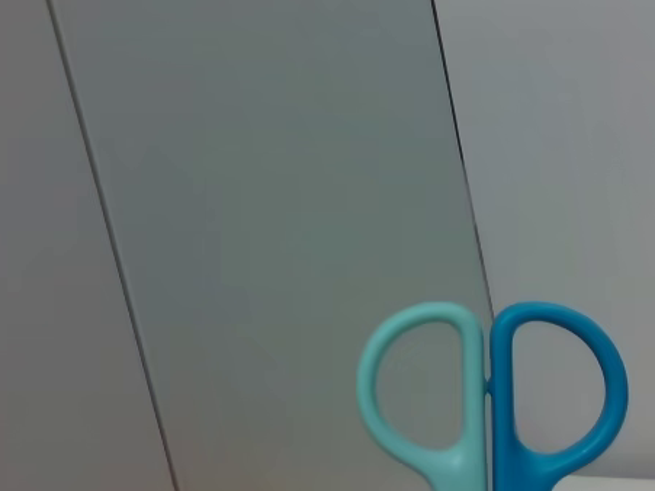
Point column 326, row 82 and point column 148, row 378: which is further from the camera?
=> point column 326, row 82
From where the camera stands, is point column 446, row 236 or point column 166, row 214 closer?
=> point column 166, row 214
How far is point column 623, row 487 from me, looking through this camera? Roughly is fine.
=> approximately 695 mm
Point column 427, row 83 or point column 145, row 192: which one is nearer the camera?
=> point column 145, row 192
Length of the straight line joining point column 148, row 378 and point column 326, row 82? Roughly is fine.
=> approximately 242 mm
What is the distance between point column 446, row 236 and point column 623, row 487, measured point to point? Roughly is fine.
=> approximately 235 mm
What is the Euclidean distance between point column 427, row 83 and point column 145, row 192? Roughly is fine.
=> approximately 339 mm
